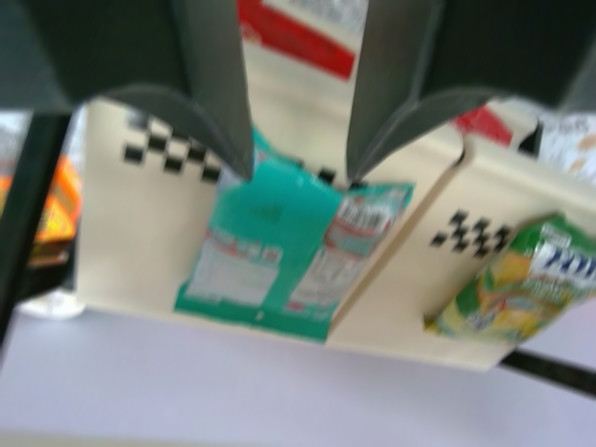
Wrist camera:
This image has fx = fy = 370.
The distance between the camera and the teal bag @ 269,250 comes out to twenty-five centimetres.
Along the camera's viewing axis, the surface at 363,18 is thirty-nine centimetres out.
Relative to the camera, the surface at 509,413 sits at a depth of fifty-eight centimetres.
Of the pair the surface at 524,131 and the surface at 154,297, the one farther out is the surface at 524,131.
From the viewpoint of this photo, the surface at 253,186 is twenty-two centimetres away.
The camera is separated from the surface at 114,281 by thirty centimetres.
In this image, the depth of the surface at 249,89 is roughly twenty centimetres.
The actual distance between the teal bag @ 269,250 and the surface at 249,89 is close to eleven centimetres.
